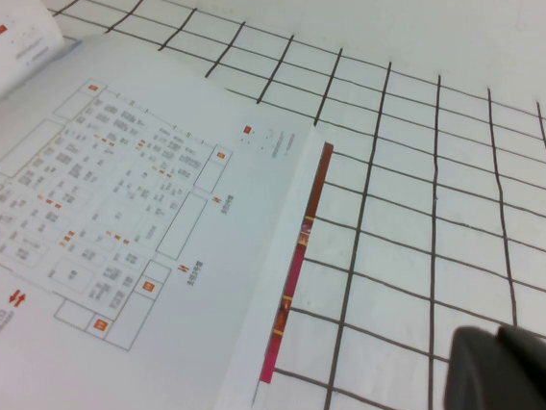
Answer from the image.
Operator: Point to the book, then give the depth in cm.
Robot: [127, 220], 31.7 cm
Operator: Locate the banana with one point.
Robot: I don't see any banana in this image.
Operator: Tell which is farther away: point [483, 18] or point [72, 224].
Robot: point [483, 18]
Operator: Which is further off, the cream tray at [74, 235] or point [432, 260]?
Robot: No cream tray in view, so I can't say.
